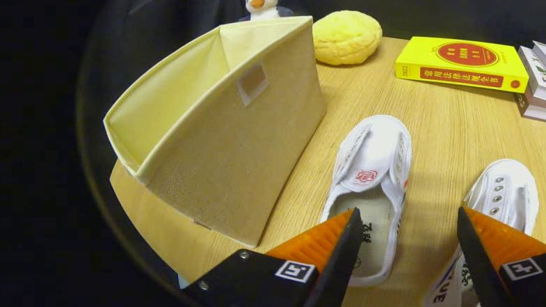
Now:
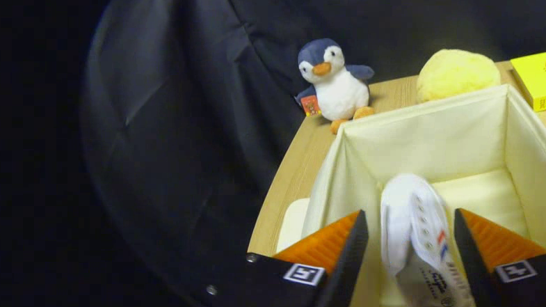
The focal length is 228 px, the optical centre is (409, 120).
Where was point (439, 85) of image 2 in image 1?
[317, 28]
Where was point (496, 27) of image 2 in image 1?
[425, 12]
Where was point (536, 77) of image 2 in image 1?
[417, 50]
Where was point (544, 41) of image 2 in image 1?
[468, 35]
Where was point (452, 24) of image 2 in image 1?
[387, 0]
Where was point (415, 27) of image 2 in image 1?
out of view
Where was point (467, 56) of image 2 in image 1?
[353, 15]
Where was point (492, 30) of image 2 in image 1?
[421, 13]
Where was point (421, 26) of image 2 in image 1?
out of view
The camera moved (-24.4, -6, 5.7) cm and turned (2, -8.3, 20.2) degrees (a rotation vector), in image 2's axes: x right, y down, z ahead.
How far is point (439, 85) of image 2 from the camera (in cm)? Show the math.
In image 1: (317, 28)
Lens distortion: too large to triangulate
Estimated depth ≈ 39.2 cm
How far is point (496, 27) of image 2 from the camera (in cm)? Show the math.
In image 1: (425, 12)
Lens distortion: too large to triangulate
Estimated depth ≈ 58.1 cm
